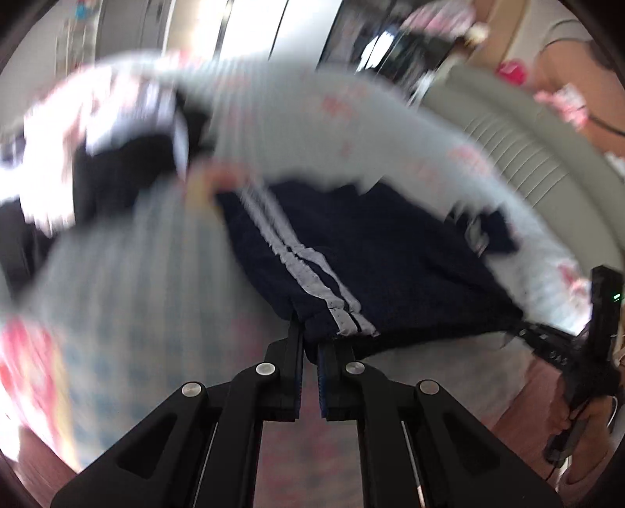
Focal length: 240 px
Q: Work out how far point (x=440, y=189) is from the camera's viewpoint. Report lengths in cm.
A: Looks like 52.0 centimetres.
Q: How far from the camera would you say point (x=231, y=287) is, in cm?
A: Around 20.6 centimetres.
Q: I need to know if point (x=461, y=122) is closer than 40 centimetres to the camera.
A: no
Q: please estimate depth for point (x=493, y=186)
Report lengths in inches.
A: Roughly 23.1 inches.
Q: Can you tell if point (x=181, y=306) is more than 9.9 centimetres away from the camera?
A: yes
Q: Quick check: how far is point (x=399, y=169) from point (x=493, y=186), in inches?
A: About 15.9 inches apart.
